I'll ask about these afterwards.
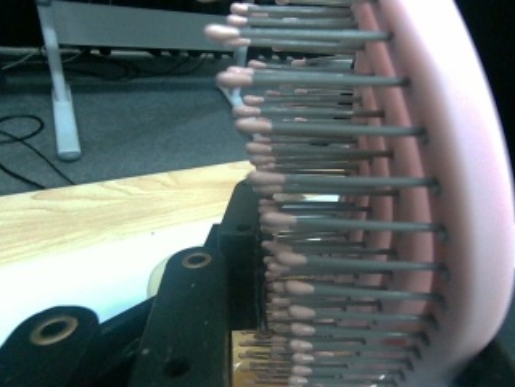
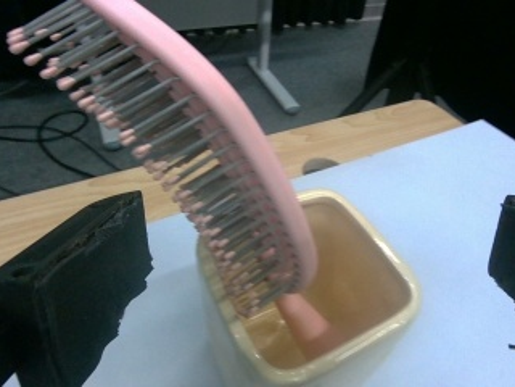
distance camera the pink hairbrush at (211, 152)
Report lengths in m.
Approximately 0.09 meters.

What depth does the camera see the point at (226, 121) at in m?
That's 0.08 meters.

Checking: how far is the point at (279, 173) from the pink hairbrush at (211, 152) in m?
It comes to 0.02 meters.

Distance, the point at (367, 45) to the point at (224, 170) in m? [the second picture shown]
Estimated: 2.29 meters.

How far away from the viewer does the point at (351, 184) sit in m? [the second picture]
About 0.35 meters.

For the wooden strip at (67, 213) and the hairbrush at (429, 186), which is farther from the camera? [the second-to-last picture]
The wooden strip is farther.

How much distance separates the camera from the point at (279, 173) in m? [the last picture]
Roughly 0.09 meters.

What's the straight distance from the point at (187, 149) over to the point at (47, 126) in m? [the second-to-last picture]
It comes to 0.51 meters.

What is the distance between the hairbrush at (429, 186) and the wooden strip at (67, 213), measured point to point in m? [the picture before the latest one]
Straight line: 0.33 meters.

